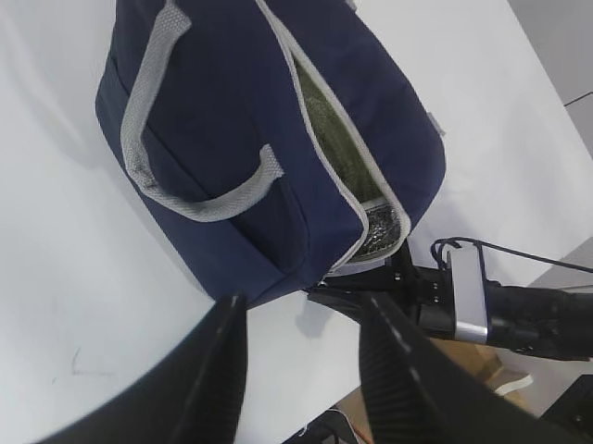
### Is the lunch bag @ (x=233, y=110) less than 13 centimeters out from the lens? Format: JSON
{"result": false}

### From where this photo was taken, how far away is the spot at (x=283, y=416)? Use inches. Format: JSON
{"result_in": 16.6}

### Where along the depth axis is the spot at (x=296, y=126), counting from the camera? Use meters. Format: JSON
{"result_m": 0.275}

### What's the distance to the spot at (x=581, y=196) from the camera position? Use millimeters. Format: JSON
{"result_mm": 690}

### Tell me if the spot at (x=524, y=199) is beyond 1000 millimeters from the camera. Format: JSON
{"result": false}

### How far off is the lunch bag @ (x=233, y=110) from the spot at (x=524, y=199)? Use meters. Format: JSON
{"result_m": 0.513}

